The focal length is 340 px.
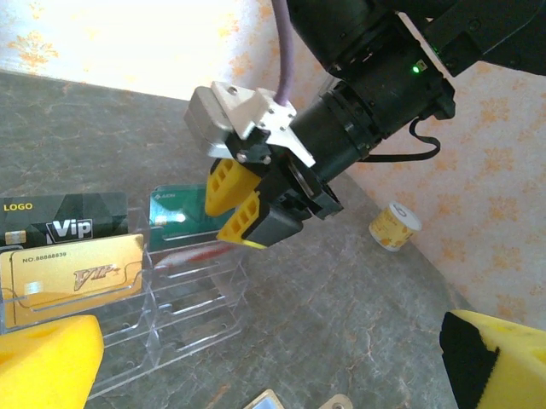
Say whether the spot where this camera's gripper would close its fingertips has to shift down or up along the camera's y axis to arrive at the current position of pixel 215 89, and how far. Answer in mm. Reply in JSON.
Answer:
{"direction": "up", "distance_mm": 104}

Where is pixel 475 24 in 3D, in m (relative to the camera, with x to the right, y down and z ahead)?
(0.114, -0.100, 0.184)

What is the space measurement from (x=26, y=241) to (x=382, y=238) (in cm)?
55.4

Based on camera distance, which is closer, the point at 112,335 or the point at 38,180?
the point at 112,335

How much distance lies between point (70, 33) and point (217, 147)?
1.502ft

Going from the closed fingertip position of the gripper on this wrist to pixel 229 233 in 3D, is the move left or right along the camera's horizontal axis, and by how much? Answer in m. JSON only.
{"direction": "left", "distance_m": 0.032}

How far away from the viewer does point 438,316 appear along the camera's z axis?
560 millimetres

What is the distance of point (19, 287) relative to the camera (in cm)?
21.5

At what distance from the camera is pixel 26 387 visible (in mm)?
65

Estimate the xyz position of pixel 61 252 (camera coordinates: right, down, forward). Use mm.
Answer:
(-141, 32, 227)

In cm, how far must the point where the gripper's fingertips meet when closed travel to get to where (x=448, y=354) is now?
4.7

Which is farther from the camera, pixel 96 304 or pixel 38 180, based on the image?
pixel 38 180

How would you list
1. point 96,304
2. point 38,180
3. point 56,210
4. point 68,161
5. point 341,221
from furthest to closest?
1. point 341,221
2. point 68,161
3. point 38,180
4. point 96,304
5. point 56,210

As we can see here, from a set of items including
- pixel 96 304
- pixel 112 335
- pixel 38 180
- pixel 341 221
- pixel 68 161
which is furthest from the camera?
pixel 341 221

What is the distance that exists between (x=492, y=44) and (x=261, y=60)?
1.943ft

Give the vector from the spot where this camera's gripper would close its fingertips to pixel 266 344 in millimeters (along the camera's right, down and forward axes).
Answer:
(-4, 115, 265)

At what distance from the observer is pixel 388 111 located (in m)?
0.23

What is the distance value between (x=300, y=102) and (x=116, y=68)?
0.46m

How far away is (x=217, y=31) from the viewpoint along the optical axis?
2.020 feet

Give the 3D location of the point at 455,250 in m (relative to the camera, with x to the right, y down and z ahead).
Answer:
(0.386, 0.093, 0.690)

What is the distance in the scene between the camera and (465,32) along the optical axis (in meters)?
0.19

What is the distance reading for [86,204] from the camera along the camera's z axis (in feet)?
0.81

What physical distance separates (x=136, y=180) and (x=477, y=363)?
436 mm

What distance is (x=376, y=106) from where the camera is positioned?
0.23m

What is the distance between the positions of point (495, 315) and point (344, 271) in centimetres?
35.9

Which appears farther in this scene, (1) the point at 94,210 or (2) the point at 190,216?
(2) the point at 190,216

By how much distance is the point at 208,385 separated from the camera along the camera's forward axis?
0.30 m
